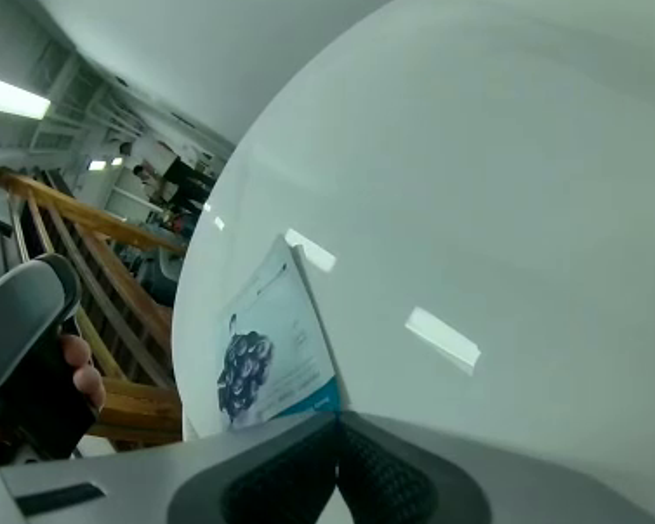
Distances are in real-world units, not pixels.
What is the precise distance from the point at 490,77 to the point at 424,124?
0.05 meters

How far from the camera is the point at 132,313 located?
1.43m

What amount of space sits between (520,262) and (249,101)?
1.36 meters

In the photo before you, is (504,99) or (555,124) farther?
(504,99)

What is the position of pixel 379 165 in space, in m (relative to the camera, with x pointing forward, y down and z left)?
(0.154, -0.059, -0.031)

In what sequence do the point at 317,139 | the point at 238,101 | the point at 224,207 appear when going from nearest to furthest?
the point at 317,139 → the point at 224,207 → the point at 238,101

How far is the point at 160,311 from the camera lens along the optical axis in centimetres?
162.1

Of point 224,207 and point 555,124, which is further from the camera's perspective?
point 224,207

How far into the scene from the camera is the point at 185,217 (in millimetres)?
3754

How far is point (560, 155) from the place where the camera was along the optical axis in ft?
0.26

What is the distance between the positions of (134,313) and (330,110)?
1.75 m

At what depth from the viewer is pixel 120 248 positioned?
219.4 cm

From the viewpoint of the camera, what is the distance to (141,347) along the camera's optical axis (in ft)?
3.59

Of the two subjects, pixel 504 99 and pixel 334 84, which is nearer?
pixel 504 99

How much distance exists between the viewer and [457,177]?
0.365ft

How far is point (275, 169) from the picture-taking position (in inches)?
10.89

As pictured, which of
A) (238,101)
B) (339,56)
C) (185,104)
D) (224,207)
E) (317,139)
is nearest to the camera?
(317,139)

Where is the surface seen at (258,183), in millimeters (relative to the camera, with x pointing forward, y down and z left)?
(302, -94, 82)

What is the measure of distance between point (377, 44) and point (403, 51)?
6.6 cm

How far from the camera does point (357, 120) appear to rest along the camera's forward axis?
0.20m

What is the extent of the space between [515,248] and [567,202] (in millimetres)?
26

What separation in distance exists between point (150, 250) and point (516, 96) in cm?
248.4

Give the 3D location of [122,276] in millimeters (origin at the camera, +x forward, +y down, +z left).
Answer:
(1673, 83, 1512)
